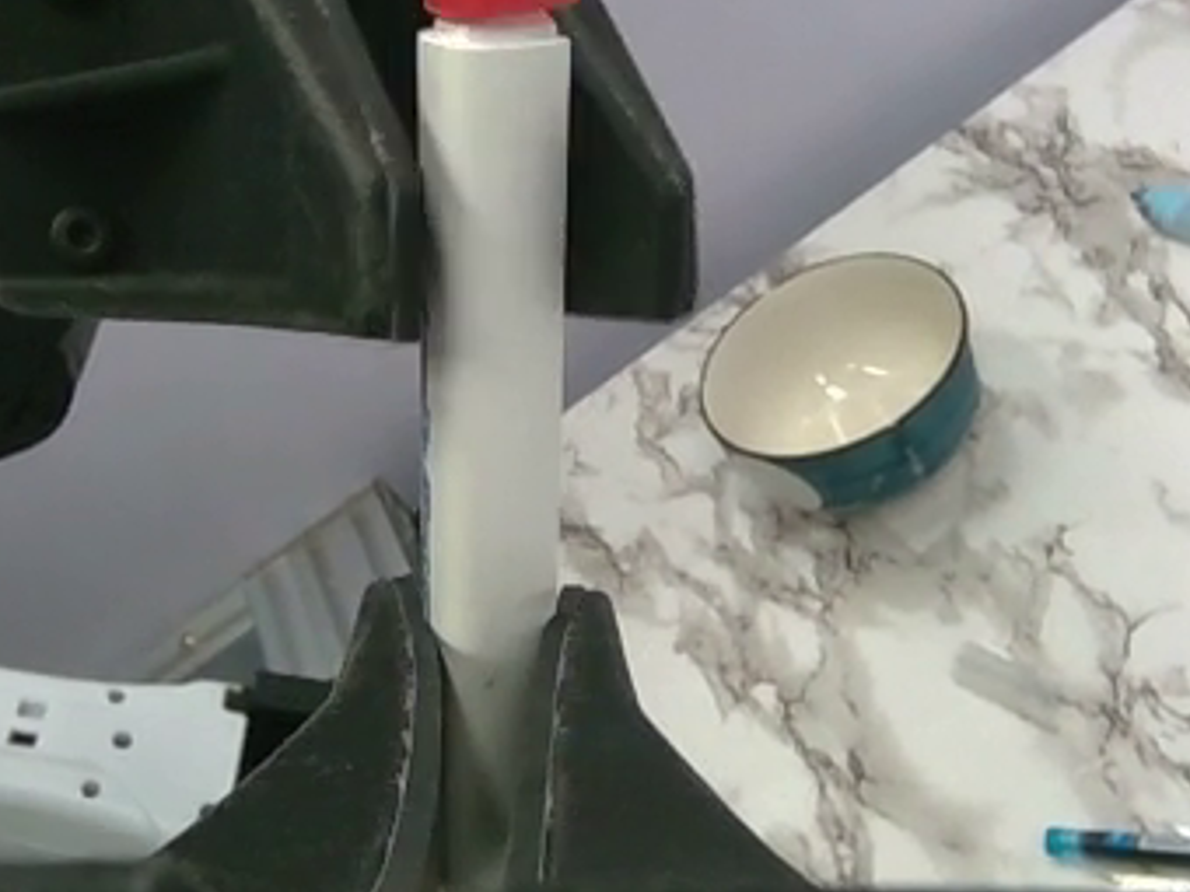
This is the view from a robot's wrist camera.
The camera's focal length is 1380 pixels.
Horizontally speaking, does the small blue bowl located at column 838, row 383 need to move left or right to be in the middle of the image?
left
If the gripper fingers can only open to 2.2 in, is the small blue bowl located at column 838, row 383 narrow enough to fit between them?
no
